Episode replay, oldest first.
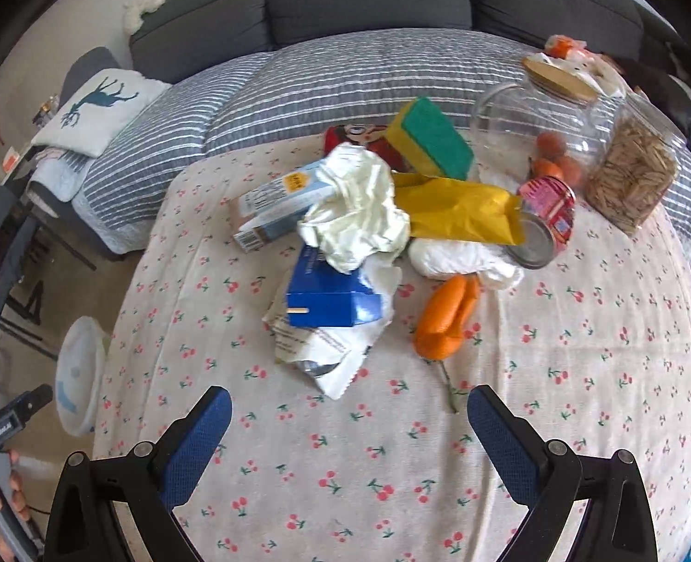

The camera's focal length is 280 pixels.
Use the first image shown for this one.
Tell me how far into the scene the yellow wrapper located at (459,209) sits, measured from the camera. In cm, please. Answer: 19.3
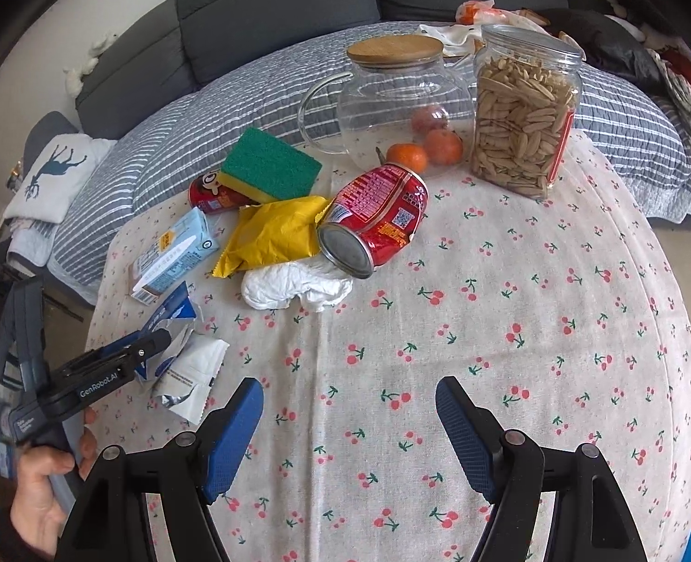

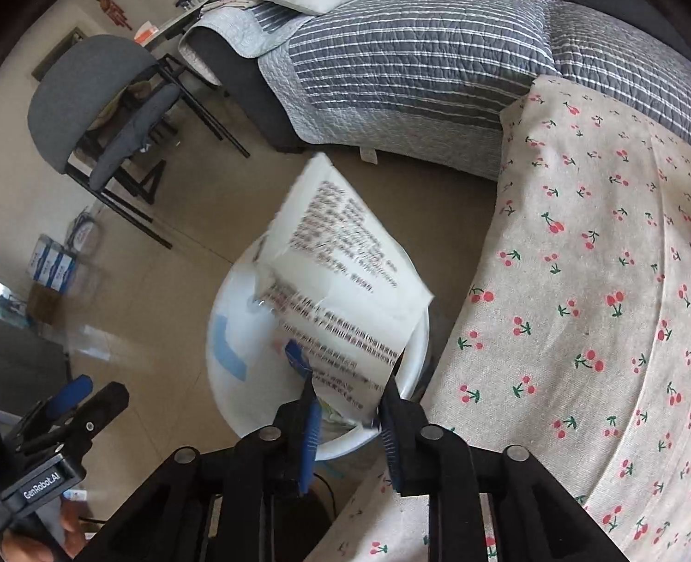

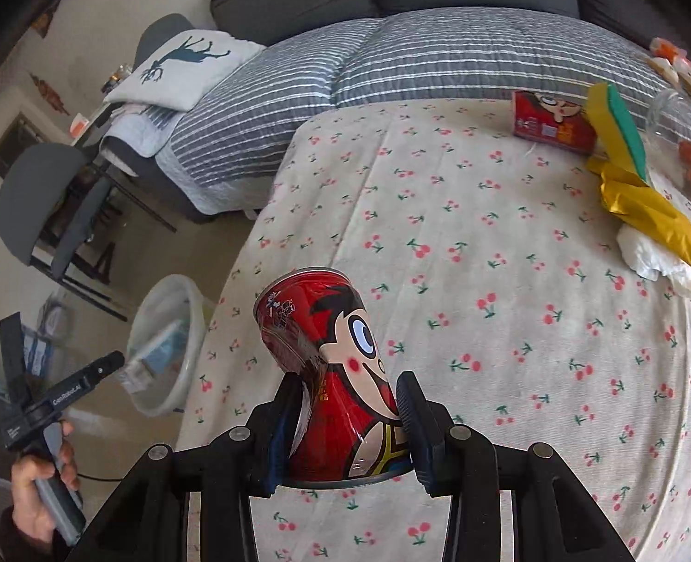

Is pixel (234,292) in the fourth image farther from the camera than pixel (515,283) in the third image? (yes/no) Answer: yes
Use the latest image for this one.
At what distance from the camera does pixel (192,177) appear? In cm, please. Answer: 64.0
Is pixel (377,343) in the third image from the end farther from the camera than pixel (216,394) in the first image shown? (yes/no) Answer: yes
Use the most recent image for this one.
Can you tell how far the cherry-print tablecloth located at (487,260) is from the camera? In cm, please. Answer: 18.5
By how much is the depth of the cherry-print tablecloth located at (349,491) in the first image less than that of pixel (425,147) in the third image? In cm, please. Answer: 32.1
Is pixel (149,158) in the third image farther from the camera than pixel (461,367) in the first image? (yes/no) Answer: yes
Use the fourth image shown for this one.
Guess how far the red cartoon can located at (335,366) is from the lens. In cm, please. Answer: 9.1
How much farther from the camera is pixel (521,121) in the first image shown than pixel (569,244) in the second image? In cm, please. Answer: 2.9
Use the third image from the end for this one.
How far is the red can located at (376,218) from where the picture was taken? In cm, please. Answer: 20.9
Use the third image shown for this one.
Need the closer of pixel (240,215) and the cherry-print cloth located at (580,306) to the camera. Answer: cherry-print cloth located at (580,306)
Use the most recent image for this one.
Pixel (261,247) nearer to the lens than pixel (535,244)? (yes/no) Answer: no
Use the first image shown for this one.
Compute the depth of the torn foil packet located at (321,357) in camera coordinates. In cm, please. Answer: 18.8
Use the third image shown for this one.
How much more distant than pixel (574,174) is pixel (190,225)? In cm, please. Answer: 78.5
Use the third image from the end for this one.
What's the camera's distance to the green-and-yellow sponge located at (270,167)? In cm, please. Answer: 24.8
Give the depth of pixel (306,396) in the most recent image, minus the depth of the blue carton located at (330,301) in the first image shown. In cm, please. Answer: -9.0
